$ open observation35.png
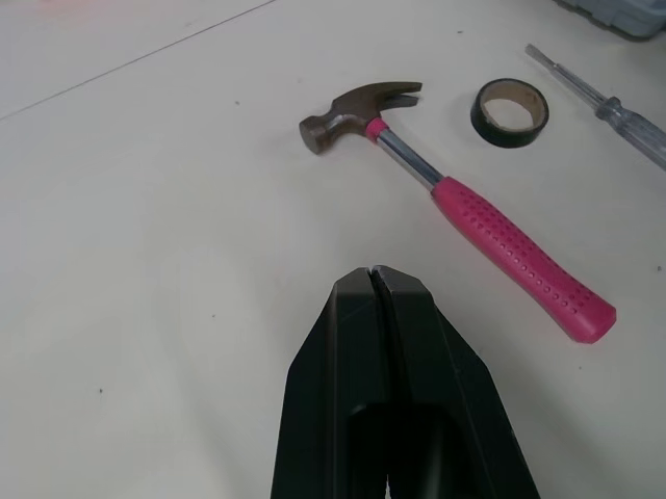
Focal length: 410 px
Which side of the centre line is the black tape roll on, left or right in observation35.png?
right
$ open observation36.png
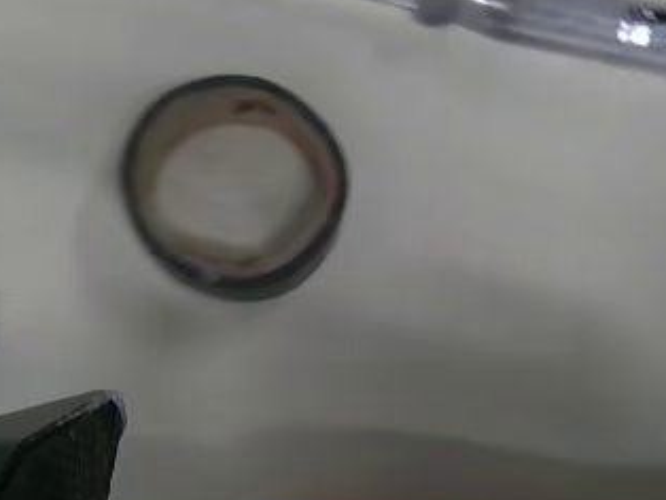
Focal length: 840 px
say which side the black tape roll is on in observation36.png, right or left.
left
